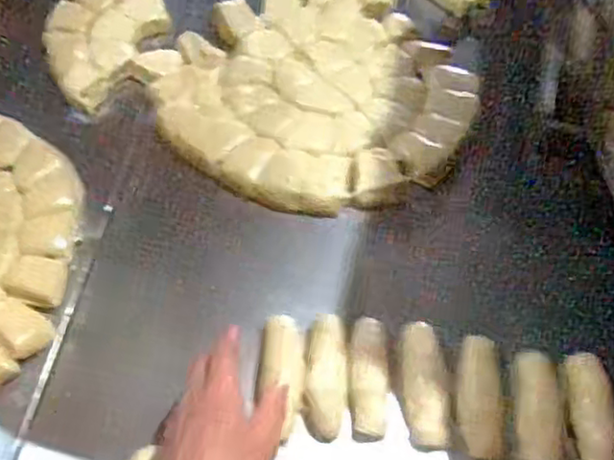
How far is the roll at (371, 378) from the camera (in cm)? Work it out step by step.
Edges: (368, 317), (368, 440)
Actual span ≈ 10.4 cm
Apparent span = 440 − 317 = 123 px
Focal length ≈ 650 px
Depth = focal length × actual span ÷ apparent span = 650 × 10.4 ÷ 123 = 55.0 cm
